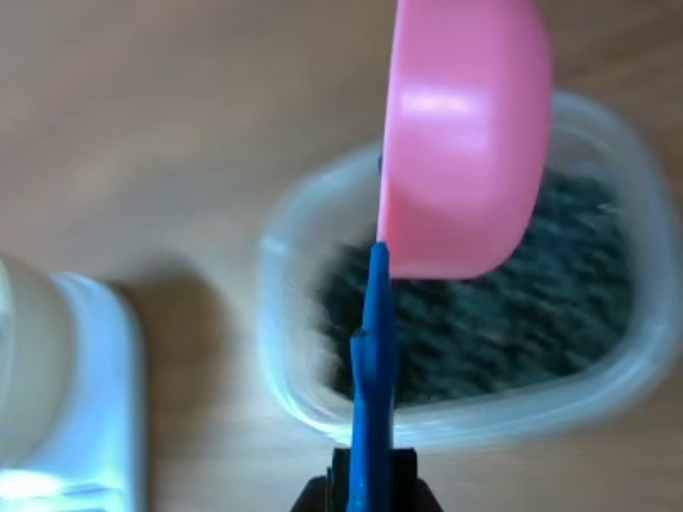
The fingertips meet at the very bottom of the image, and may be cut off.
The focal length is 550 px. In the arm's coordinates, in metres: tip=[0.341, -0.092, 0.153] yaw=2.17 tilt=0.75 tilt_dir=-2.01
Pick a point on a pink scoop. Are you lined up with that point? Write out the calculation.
Pink scoop: pixel (471, 77)
Going straight down, the gripper lands at: (535, 451)
Offset right in the picture: about 0.016 m (measured parallel to the ground, though from here the point appears left of the landing spot)
Offset up in the picture: about 0.087 m
Picture right, in the arm's axes = (cos(yaw), sin(yaw)) = (cos(2.17), sin(2.17)) = (-0.564, 0.826)
Picture up, in the arm's axes = (-sin(yaw), cos(yaw)) = (-0.826, -0.564)
Move = offset right * picture right + offset up * picture up = 0.016 * (-0.564, 0.826) + 0.087 * (-0.826, -0.564) = (-0.081, -0.036) m
Target = tip + move = (0.341, -0.092) + (-0.081, -0.036) = (0.260, -0.128) m
Distance to move = sqrt((-0.081)^2 + (-0.036)^2) = 0.089 m
Lined up (within 0.02 m)? 0.089 >= 0.02, so no
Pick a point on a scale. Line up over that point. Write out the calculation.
Scale: pixel (61, 502)
Going straight down, the gripper lands at: (535, 451)
Offset right in the picture: about -0.320 m
Offset up in the picture: about -0.048 m
Picture right, in the arm's axes = (cos(yaw), sin(yaw)) = (cos(2.17), sin(2.17)) = (-0.564, 0.826)
Picture up, in the arm's axes = (-sin(yaw), cos(yaw)) = (-0.826, -0.564)
Move = offset right * picture right + offset up * picture up = -0.320 * (-0.564, 0.826) + (-0.048) * (-0.826, -0.564) = (0.220, -0.237) m
Target = tip + move = (0.341, -0.092) + (0.220, -0.237) = (0.561, -0.329) m
Distance to move = sqrt(0.220^2 + (-0.237)^2) = 0.323 m
Already lined up (within 0.02 m)? 0.323 >= 0.02, so no
